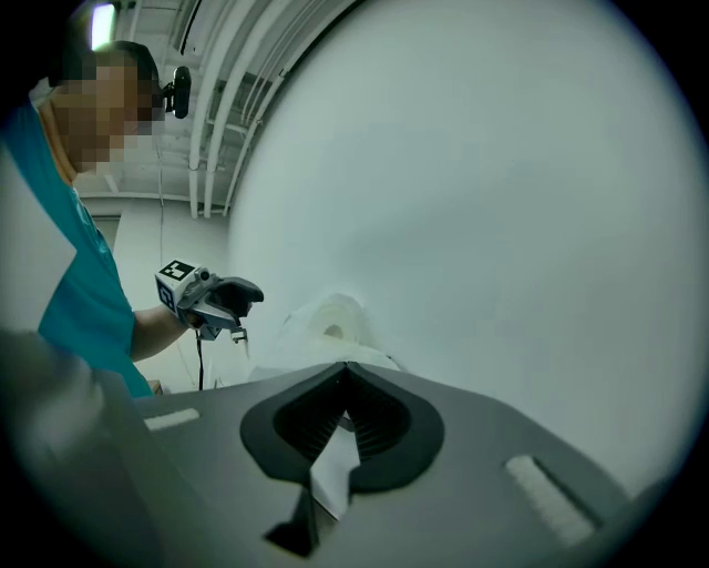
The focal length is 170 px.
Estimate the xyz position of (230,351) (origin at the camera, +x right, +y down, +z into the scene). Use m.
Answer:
(-1.478, 0.847, 1.657)

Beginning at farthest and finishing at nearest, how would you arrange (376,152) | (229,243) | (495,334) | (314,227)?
(229,243), (314,227), (376,152), (495,334)

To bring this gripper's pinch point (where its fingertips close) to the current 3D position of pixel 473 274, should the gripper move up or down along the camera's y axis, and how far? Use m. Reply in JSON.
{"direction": "up", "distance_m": 0.059}

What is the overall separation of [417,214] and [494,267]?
11.5 cm

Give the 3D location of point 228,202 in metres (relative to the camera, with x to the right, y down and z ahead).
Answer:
(-1.492, -0.924, 1.613)

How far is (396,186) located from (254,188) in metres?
1.043

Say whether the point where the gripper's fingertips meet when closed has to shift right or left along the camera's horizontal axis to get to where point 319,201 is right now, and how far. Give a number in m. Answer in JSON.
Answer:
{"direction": "left", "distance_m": 0.073}

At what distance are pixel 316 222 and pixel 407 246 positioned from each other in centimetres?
23.5

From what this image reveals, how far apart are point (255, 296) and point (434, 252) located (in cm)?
30.5

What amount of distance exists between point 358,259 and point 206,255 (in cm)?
241.8

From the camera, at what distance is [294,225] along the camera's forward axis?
44.8cm

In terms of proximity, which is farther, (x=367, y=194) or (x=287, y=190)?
(x=287, y=190)

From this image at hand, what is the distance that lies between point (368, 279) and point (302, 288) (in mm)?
213

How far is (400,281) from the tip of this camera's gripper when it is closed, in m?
0.148

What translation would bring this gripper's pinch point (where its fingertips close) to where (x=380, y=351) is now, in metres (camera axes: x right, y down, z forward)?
(0.047, 0.057, 0.142)

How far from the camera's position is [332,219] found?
32.7 cm

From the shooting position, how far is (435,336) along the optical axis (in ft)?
0.624

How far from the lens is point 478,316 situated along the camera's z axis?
15.7 cm

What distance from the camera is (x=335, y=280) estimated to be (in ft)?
1.059

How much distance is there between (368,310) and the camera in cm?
26.6

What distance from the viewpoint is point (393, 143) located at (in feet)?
0.733

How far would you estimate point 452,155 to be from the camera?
0.166 meters

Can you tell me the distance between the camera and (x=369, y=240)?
0.862 feet

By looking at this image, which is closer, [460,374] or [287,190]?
[460,374]

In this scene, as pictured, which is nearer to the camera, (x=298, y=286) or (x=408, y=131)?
(x=408, y=131)

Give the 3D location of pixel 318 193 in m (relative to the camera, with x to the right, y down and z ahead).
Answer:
(-0.085, -0.204, 0.364)

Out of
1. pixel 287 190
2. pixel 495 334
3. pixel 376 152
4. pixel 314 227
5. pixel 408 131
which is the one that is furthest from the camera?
pixel 287 190
